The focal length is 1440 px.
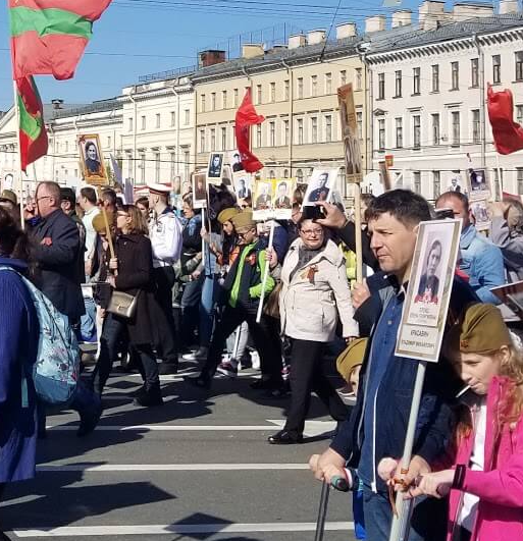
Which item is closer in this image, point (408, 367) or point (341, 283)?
point (408, 367)

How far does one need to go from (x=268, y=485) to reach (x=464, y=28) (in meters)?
71.7

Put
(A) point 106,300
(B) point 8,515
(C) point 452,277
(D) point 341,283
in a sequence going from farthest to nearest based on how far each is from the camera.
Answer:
(A) point 106,300
(D) point 341,283
(B) point 8,515
(C) point 452,277

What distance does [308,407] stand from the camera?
11.1m

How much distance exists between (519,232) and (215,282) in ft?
14.3

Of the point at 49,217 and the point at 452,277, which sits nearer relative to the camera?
the point at 452,277

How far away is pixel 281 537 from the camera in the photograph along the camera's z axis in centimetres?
789

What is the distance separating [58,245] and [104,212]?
2.71 metres

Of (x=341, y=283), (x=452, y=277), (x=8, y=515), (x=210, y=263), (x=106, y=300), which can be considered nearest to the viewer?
(x=452, y=277)

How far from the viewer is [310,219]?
1077cm

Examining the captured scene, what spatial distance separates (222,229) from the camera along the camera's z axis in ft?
57.3

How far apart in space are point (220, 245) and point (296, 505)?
8.74 metres

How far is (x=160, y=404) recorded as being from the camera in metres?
13.3

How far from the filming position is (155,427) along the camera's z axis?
12013mm

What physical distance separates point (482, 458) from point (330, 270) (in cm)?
650

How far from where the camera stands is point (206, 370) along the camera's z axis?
14.4 meters

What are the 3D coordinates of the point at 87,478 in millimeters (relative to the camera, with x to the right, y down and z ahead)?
(-1169, 1395, 9612)

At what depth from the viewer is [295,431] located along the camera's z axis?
11163 millimetres

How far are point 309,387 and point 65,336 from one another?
529 centimetres

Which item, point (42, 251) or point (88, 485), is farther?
point (42, 251)

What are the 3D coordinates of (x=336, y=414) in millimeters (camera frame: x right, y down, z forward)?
(593, 1131, 11331)

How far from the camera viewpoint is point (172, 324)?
43.8 feet

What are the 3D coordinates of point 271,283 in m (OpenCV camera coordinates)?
(0.10, 0.13, 14.09)
